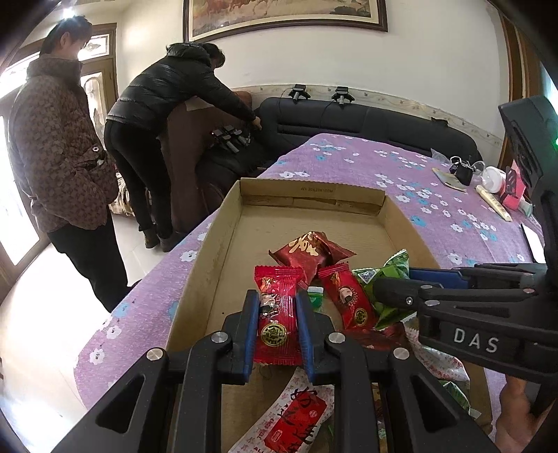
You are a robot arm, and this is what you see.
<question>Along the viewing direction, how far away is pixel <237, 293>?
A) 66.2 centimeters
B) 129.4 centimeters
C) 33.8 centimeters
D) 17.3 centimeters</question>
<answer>D</answer>
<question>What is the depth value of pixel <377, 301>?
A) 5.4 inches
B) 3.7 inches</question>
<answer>A</answer>
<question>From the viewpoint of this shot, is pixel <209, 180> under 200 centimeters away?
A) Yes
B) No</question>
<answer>A</answer>
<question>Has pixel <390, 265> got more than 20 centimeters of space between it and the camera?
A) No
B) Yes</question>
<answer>A</answer>
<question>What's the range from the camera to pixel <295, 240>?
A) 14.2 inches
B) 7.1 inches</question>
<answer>B</answer>
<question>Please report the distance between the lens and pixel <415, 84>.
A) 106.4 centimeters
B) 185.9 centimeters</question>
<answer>A</answer>
